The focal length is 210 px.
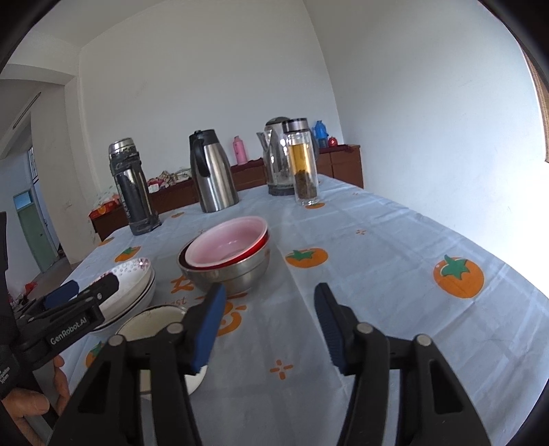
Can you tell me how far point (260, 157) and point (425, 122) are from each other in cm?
194.1

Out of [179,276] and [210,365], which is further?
[179,276]

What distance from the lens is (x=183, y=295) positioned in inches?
10.96

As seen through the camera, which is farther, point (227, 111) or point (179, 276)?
point (227, 111)

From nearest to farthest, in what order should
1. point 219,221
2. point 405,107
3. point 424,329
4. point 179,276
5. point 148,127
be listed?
point 424,329, point 179,276, point 219,221, point 405,107, point 148,127

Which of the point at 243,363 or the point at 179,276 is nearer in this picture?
the point at 243,363

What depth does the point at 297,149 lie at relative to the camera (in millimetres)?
477

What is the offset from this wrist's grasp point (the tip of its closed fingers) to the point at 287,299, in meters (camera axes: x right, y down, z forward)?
(0.020, 0.038, 0.107)

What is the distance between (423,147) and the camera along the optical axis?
124.7 centimetres

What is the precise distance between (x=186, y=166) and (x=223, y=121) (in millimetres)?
745

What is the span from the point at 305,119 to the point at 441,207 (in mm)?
1515

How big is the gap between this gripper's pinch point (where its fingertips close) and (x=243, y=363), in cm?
9.4

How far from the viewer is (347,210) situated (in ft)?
1.44

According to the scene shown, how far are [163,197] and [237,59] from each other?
6.540 feet

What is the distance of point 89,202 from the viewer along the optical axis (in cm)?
233.4

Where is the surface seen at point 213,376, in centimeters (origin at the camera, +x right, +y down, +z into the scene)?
(-5.1, 13.0, 15.6)

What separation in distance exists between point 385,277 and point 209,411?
0.781 feet

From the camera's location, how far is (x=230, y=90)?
7.022 feet

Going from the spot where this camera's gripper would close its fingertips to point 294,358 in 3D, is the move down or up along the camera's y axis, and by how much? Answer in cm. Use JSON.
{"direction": "down", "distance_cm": 7.3}

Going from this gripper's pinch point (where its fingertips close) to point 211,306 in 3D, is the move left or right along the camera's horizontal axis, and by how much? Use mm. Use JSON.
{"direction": "left", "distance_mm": 28}

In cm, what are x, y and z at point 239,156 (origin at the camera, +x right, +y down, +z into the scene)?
(-34.4, -93.3, 238.9)

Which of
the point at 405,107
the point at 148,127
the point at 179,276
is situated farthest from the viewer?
the point at 148,127

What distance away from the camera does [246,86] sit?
7.041 ft

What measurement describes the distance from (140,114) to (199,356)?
3.07 metres

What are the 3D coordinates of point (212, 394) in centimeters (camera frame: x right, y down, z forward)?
(-4.8, 13.8, 13.8)

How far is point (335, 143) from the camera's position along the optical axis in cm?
232.8

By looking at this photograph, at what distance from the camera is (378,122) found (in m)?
1.70
